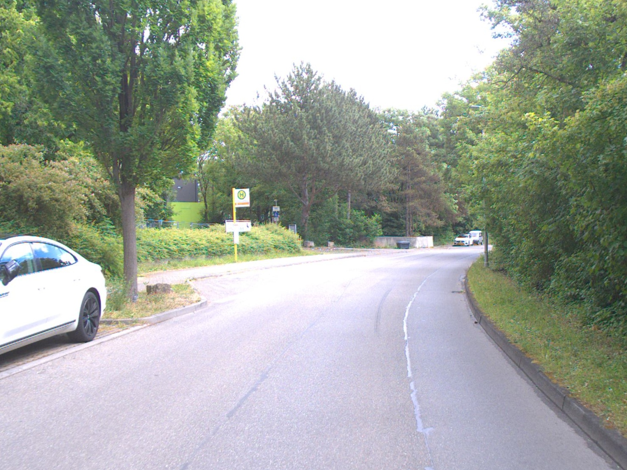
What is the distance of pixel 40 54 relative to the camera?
39.4ft

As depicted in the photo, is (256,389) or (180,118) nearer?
(256,389)

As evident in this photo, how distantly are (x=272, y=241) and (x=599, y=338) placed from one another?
1271 inches

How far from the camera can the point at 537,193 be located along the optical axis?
13523 millimetres

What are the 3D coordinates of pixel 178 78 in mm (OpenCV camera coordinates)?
(-2399, -2649, 12405)

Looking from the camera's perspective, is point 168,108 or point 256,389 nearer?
point 256,389

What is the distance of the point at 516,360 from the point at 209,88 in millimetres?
8063

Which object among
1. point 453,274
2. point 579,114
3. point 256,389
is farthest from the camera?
point 453,274

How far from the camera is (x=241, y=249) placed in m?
36.4

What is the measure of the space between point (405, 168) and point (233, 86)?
5772 centimetres

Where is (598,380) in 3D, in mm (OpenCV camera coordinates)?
(2708, 1320, 6378)

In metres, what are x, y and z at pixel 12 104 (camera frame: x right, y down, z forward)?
(-8.91, -3.69, 20.99)

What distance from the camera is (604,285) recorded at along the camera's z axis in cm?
1065

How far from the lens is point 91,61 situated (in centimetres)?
1196

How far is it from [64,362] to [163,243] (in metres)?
20.8

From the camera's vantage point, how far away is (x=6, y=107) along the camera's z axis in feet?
70.1

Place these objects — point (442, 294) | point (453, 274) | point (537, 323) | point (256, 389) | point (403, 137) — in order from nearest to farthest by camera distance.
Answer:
point (256, 389), point (537, 323), point (442, 294), point (453, 274), point (403, 137)

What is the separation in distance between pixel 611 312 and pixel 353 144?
4730 cm

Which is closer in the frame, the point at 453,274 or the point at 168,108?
the point at 168,108

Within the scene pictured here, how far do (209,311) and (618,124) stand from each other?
8783 millimetres

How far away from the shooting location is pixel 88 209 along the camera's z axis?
1937cm

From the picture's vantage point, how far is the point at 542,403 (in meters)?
6.36

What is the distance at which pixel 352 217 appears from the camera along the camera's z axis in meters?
73.5
